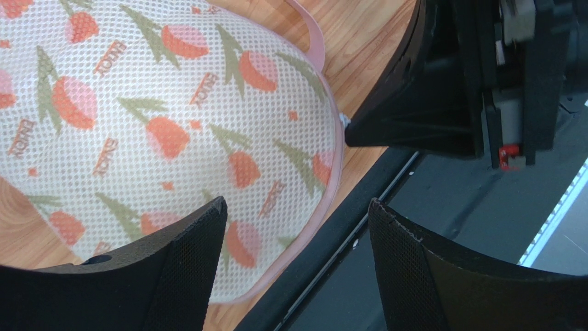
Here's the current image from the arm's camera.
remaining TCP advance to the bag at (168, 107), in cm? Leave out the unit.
5.4
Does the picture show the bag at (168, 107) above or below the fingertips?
above
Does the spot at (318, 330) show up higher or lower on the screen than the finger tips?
lower
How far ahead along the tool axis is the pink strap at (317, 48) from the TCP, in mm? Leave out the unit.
140
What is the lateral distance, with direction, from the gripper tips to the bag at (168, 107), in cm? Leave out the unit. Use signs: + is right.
-7.4
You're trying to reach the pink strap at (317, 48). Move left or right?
right
